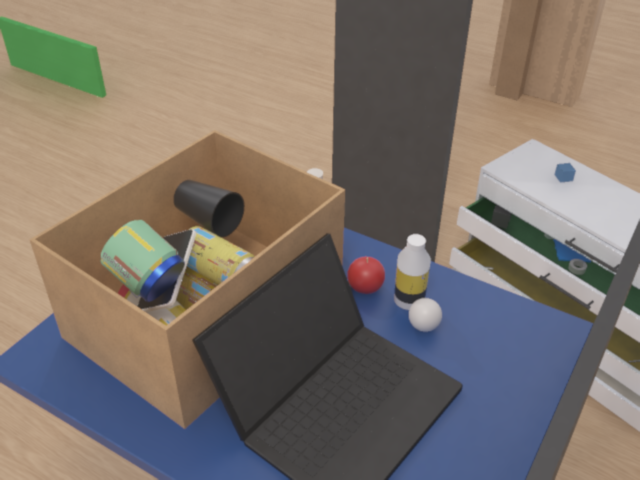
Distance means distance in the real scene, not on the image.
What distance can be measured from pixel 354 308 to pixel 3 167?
234.4 cm

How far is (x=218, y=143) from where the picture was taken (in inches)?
52.95

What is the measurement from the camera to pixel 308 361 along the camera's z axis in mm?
1158

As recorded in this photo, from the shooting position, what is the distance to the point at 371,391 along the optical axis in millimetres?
1142

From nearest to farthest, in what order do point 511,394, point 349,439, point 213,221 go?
point 349,439, point 511,394, point 213,221

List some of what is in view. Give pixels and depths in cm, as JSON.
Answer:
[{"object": "ball", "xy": [425, 314], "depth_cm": 122.0}, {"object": "laptop", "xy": [320, 377], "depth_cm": 116.2}]

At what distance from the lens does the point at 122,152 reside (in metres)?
3.16

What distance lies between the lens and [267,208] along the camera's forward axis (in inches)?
53.32

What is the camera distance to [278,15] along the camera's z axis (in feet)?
14.04

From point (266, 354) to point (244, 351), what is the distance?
0.04 metres

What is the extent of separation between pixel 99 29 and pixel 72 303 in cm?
337.1

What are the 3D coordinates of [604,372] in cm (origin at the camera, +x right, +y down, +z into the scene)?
(87.3, 40.7, 222.5)

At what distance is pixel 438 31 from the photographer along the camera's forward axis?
2002 mm

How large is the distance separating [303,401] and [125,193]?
1.489ft

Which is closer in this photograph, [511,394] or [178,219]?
[511,394]

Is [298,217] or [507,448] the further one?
[298,217]

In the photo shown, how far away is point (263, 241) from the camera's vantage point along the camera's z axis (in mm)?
1419

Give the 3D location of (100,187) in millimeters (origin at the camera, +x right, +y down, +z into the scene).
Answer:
(-897, -214, 2961)
